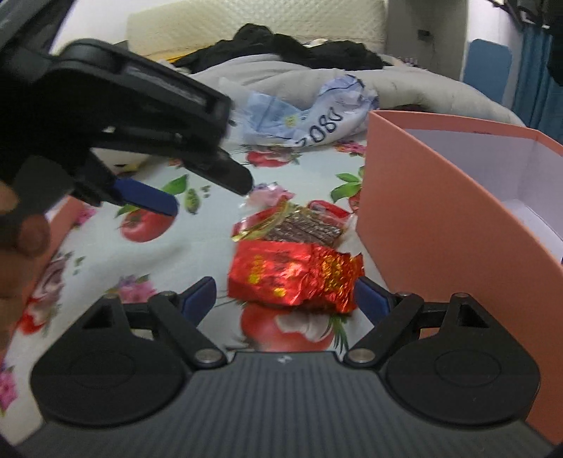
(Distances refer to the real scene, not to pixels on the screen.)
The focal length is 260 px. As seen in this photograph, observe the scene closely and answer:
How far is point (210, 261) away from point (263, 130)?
0.855ft

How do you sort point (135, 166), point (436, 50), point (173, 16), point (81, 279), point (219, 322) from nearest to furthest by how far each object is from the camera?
point (219, 322)
point (81, 279)
point (135, 166)
point (173, 16)
point (436, 50)

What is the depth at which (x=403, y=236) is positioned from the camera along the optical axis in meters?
0.16

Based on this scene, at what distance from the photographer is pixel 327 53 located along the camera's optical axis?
2.009ft

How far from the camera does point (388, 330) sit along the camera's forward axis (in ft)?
0.22

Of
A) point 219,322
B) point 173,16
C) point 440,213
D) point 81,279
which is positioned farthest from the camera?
point 173,16

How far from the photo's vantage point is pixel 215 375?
0.05 metres

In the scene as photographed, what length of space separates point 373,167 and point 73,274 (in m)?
0.30

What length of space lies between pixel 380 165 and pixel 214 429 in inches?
7.31

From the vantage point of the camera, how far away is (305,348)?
0.16m

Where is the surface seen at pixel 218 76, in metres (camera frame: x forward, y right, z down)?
(0.453, -0.133, -0.281)

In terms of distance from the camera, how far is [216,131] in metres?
0.11

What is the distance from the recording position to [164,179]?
0.33 m

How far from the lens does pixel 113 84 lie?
72mm

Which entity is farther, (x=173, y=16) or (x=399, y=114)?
(x=173, y=16)

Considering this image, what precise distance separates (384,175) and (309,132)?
0.22m

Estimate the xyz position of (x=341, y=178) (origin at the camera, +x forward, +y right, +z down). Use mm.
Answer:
(321, 70, -50)

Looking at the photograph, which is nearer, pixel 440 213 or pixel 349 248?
pixel 440 213

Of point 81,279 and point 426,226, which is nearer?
point 426,226

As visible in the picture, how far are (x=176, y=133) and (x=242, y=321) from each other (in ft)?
0.43

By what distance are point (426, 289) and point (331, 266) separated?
7.2cm

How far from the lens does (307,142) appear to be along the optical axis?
14.61 inches

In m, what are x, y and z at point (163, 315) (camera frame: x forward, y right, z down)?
(0.072, -0.039, 0.031)
